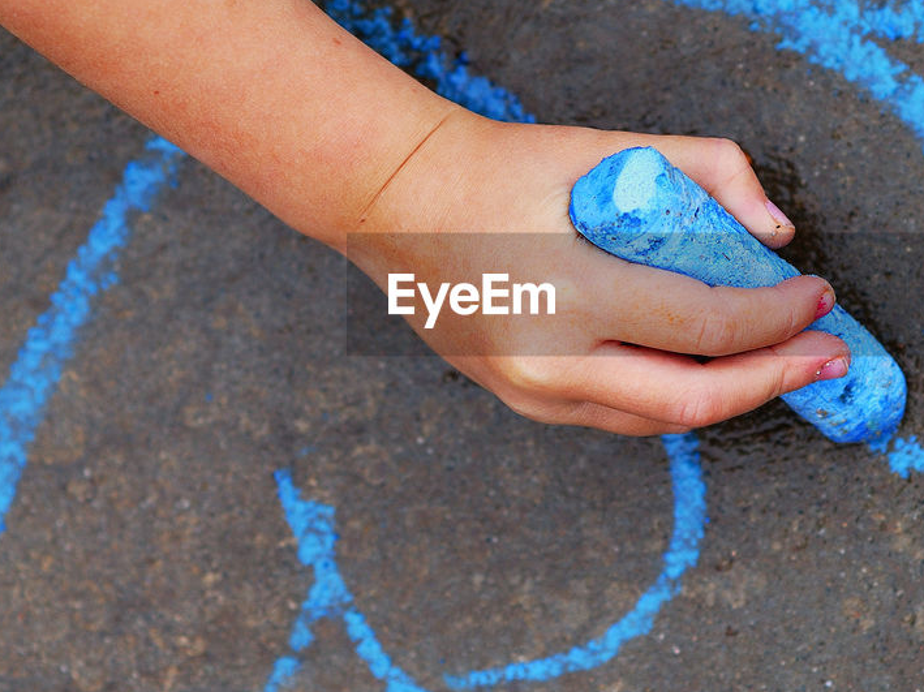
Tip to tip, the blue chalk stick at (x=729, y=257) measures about 0.090 m.
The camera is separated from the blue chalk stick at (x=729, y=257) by 0.321 m.
